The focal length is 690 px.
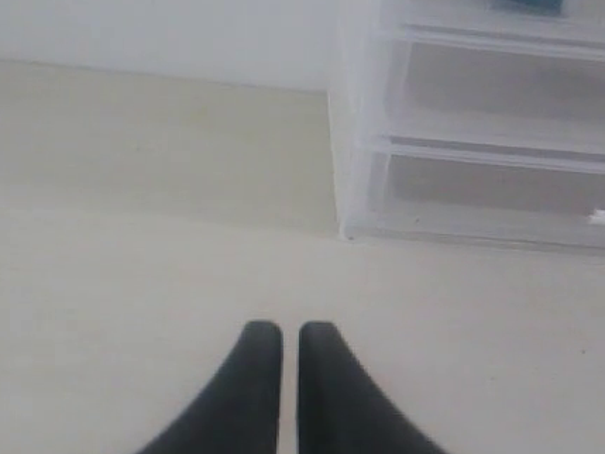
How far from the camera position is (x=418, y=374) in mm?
372

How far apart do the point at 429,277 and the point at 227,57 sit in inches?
12.93

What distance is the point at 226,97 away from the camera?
654 mm

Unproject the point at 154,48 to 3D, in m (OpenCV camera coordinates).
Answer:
(-0.141, -0.170, 0.660)

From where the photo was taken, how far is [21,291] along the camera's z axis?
39.5cm

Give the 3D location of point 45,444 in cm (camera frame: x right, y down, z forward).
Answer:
(-11.4, 9.6, 31.2)

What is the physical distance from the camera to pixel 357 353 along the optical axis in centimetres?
38.1

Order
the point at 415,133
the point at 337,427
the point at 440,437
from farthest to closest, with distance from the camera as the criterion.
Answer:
the point at 415,133 → the point at 440,437 → the point at 337,427

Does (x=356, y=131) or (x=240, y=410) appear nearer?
(x=240, y=410)

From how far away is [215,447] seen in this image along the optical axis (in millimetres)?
75

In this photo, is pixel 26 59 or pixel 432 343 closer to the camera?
pixel 432 343

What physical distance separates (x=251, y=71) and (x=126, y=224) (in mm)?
267

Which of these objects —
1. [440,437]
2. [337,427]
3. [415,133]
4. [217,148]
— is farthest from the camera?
[217,148]

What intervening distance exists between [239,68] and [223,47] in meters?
0.03

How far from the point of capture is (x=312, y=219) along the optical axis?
49.1 cm

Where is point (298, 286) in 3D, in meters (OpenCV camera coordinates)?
(-0.003, 0.037, 0.424)

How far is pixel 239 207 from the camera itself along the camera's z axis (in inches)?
19.42

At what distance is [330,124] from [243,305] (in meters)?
0.26

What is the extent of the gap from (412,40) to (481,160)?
90 mm

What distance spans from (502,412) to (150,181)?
0.960 ft

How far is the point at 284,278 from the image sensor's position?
430 millimetres

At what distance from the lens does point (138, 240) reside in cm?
44.7
